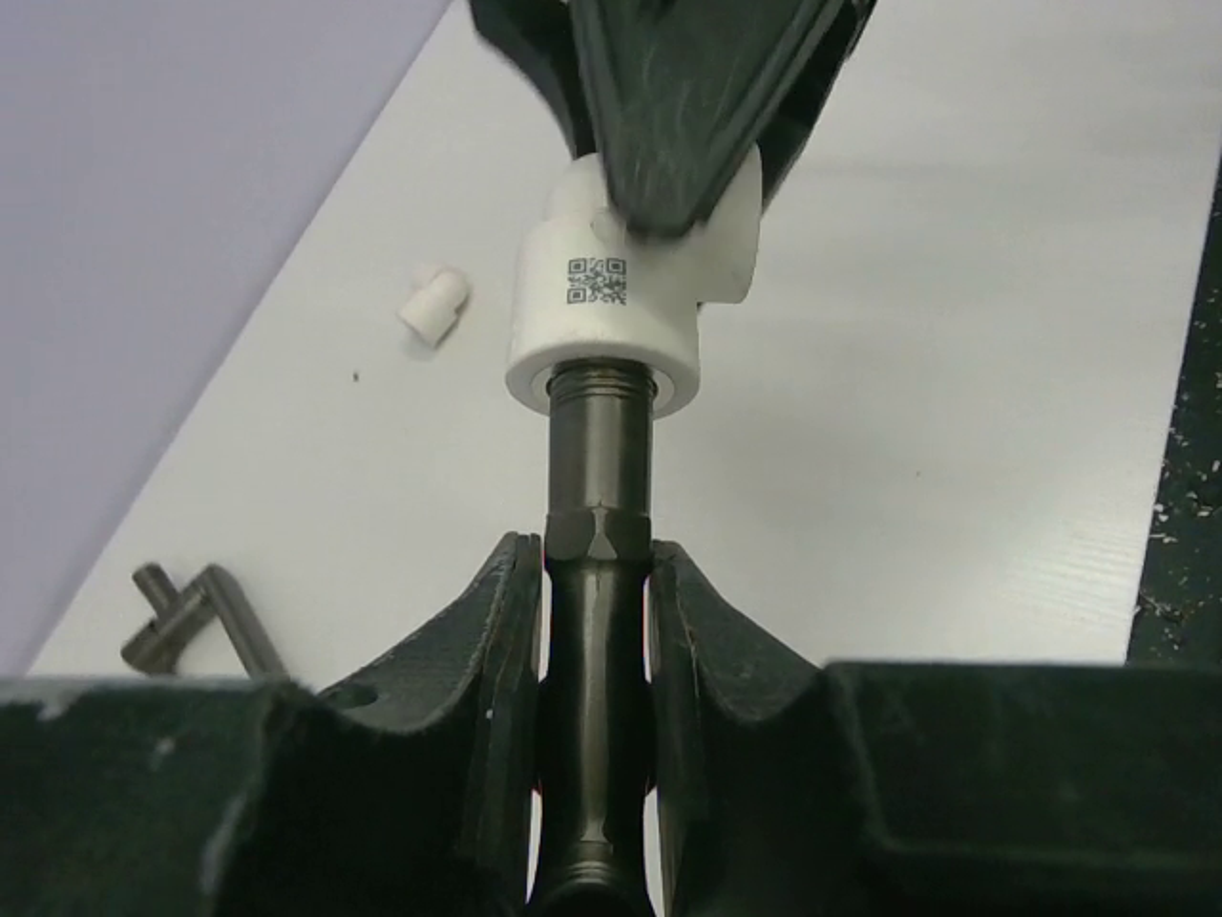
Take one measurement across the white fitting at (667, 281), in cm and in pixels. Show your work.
Physical size ≈ 5.2 cm
Edge pixels: (518, 279), (749, 283)
Size in the image = √((749 − 518)² + (283 − 279)²) = 231 px
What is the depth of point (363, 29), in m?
0.731
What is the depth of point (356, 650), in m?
0.468
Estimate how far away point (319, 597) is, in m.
0.501
